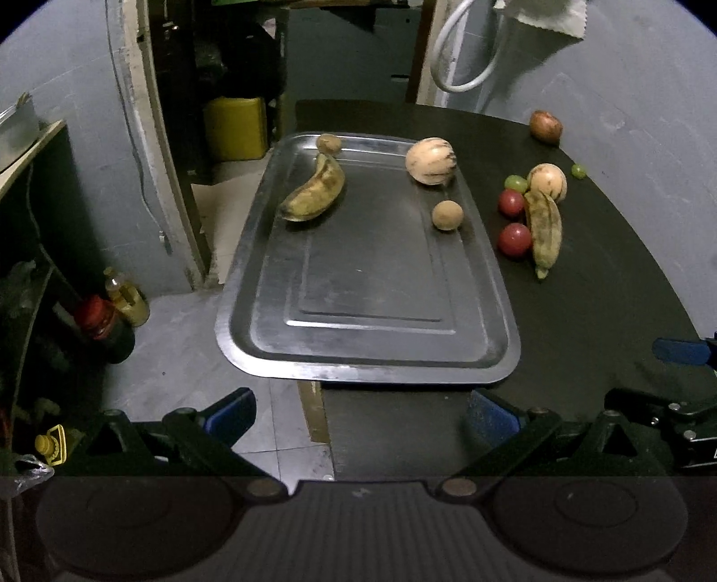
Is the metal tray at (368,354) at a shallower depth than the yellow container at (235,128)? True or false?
true

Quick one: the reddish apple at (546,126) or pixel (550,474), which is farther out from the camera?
The farther one is the reddish apple at (546,126).

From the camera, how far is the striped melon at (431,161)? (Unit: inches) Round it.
Maybe 12 inches.

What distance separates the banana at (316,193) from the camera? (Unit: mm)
264 millimeters from the camera.

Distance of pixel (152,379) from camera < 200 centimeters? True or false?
true

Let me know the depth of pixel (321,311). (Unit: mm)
About 231 millimeters.

